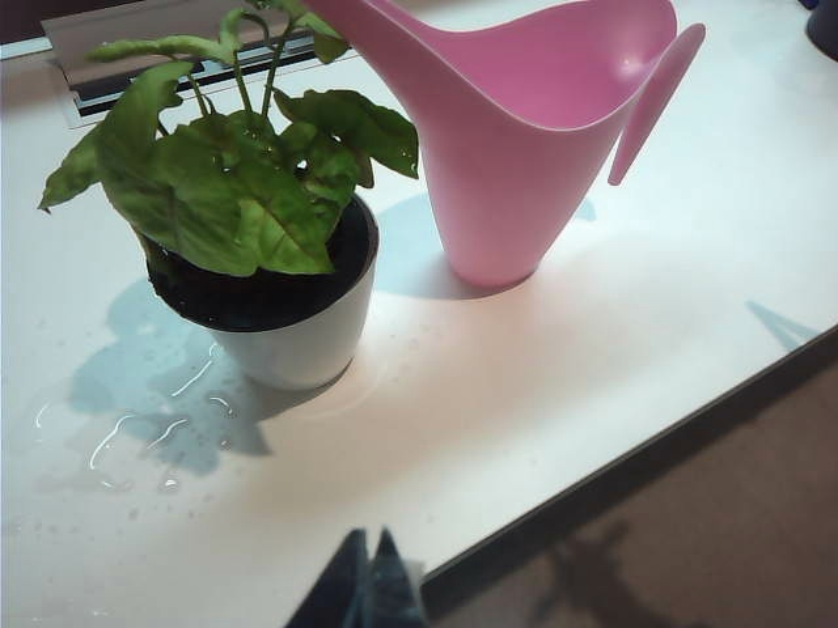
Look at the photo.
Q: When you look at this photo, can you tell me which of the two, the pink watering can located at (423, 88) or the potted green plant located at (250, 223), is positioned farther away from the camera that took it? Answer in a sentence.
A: Between the potted green plant located at (250, 223) and the pink watering can located at (423, 88), the one that lies farther from the camera is the pink watering can.
